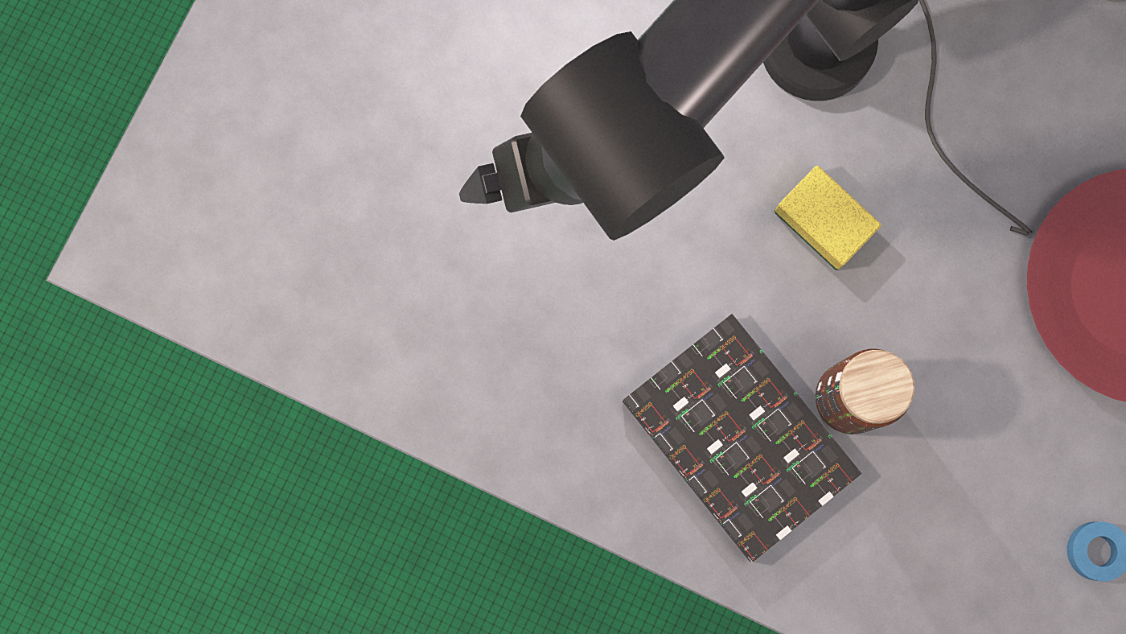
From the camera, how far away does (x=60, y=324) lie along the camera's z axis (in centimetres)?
254.4

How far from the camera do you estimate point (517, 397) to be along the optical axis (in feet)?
5.33

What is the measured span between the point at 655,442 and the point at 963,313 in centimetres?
36.5

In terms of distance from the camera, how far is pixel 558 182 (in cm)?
107.1

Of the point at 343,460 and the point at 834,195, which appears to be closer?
the point at 834,195

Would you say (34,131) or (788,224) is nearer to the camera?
(788,224)

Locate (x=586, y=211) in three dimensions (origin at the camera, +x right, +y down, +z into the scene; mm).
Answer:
(26, -116, 1652)

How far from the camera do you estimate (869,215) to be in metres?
1.61

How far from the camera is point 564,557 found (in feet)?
8.18

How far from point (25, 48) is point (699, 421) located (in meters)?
1.59

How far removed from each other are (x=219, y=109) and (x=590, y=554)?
1123 millimetres

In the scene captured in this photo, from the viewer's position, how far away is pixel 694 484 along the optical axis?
1.58m

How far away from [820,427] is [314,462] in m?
1.16

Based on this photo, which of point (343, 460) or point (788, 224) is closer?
point (788, 224)

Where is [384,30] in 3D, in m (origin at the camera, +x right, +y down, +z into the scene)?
(-0.200, -0.319, 1.679)

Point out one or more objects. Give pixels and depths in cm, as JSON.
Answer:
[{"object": "jar", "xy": [865, 392], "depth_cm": 148.4}]

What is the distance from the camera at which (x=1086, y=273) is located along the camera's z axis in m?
1.64

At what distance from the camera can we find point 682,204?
165.3 cm
